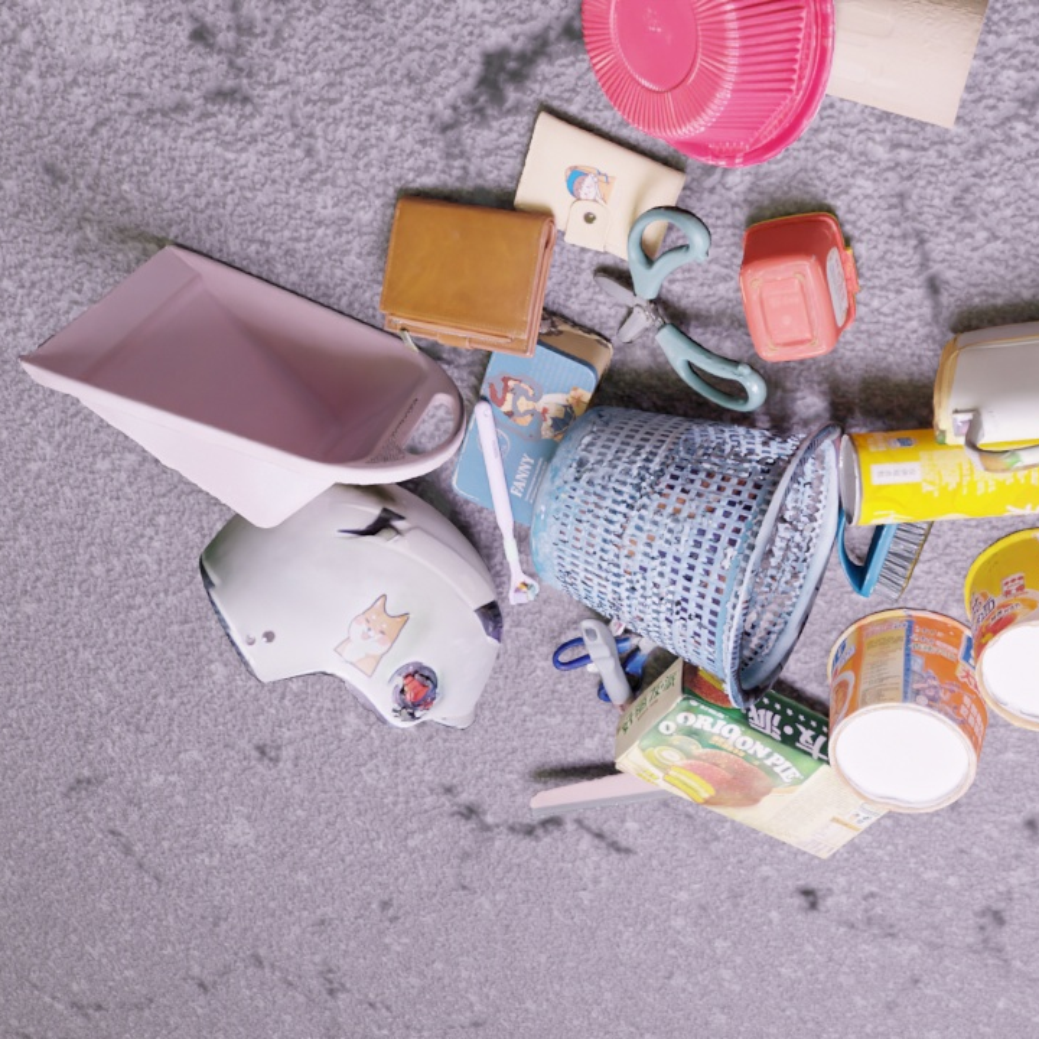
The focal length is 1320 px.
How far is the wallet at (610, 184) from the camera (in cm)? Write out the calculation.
Edges: (530, 136), (676, 202)
Actual size parallel to the image plane ≈ 11.8 cm
Size in pixels = √((676 - 530)² + (202 - 136)²) = 160 px
Distance from the camera = focal length · actual size / size in pixels = 1320 · 11.8 / 160 = 97.4 cm
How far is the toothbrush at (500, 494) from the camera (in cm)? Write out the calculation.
Edges: (485, 400), (525, 602)
Actual size parallel to the image plane ≈ 16.9 cm
Size in pixels = √((525 - 485)² + (602 - 400)²) = 206 px
Distance from the camera = focal length · actual size / size in pixels = 1320 · 16.9 / 206 = 108.3 cm
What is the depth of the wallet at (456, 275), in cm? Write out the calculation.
Edges: (385, 263), (545, 286)
Actual size parallel to the image plane ≈ 12.2 cm
Size in pixels = √((545 - 385)² + (286 - 263)²) = 162 px
Distance from the camera = focal length · actual size / size in pixels = 1320 · 12.2 / 162 = 99.4 cm
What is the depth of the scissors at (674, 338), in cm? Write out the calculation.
Edges: (656, 207), (732, 410)
Actual size parallel to the image plane ≈ 15.9 cm
Size in pixels = √((732 - 656)² + (410 - 207)²) = 217 px
Distance from the camera = focal length · actual size / size in pixels = 1320 · 15.9 / 217 = 96.7 cm
